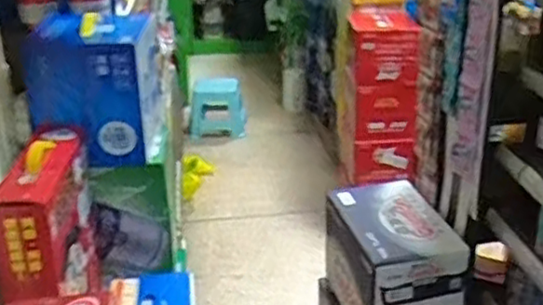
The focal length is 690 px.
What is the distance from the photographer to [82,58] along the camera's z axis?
1016 millimetres

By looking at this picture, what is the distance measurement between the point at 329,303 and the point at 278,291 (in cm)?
51.1

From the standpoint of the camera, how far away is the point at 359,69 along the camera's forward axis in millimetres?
2170

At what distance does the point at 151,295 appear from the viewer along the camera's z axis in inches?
41.85

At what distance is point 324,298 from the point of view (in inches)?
70.32

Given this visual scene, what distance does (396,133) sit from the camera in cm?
226.4

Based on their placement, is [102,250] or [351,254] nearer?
[102,250]

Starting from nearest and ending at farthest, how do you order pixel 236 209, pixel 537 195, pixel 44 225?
pixel 44 225, pixel 537 195, pixel 236 209

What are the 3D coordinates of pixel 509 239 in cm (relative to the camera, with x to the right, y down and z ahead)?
(54.0, 19.8, 153.2)

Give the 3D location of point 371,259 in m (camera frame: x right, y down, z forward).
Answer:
(0.218, 0.235, 1.494)

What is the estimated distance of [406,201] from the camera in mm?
1683

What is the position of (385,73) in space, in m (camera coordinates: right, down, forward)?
(0.338, -0.234, 2.029)

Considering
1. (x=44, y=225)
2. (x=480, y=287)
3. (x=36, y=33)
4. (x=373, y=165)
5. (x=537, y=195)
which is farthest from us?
(x=373, y=165)

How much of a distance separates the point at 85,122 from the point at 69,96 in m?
0.04

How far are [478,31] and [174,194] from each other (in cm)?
154.5

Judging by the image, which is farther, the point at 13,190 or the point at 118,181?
the point at 118,181

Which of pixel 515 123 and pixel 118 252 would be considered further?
pixel 515 123

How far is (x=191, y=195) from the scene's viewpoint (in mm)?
2673

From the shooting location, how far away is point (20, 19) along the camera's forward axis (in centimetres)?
122.0

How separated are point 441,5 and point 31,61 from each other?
77.4 centimetres

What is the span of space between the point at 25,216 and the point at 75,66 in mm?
278

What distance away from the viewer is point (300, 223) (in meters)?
2.58

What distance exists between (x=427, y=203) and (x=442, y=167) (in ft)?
0.38
